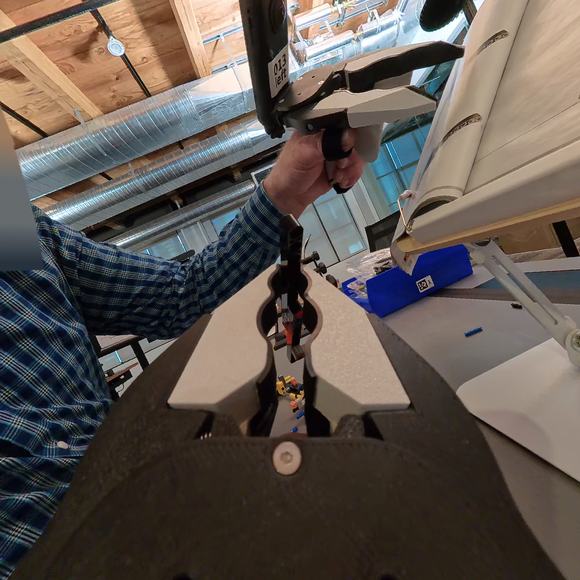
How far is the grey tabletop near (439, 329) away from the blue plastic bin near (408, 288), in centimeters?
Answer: 20.8 cm.
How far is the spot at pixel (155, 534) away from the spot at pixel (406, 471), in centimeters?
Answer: 4.6 cm.
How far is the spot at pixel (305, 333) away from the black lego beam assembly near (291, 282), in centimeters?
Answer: 64.7 cm.
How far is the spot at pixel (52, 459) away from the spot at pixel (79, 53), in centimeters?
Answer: 342.9 cm.
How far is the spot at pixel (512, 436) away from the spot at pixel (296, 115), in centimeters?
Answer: 32.7 cm.
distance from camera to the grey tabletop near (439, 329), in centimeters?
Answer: 40.7 cm.
